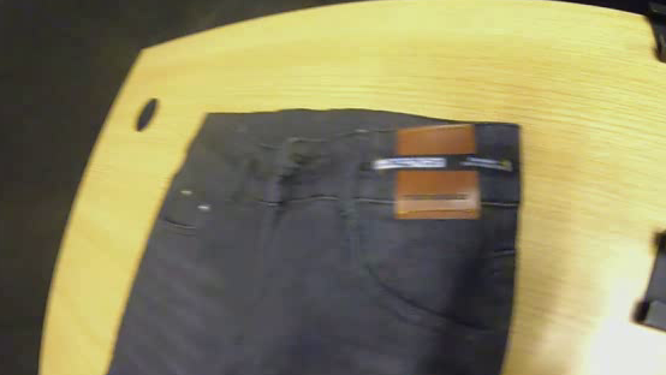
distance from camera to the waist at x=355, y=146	24 centimeters
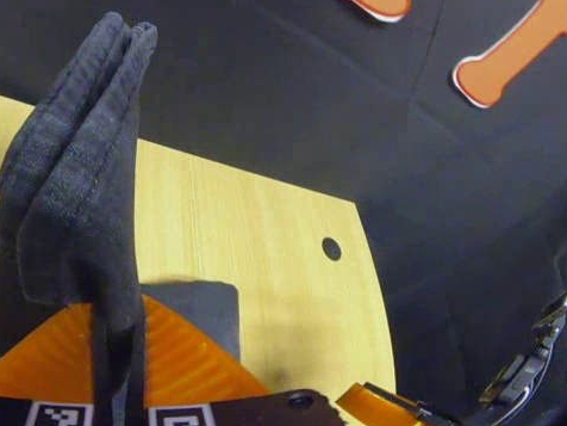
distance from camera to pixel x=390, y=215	83 centimeters
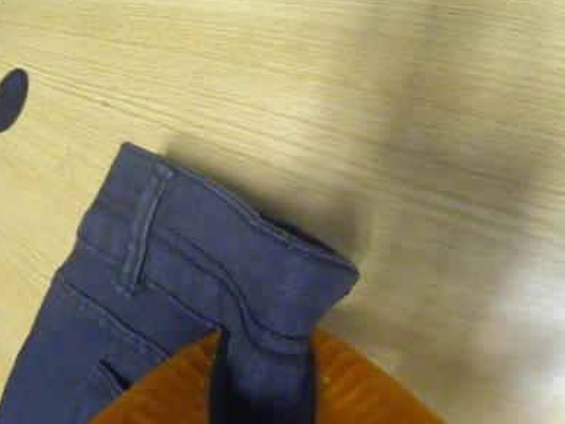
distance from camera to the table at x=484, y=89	15 centimeters
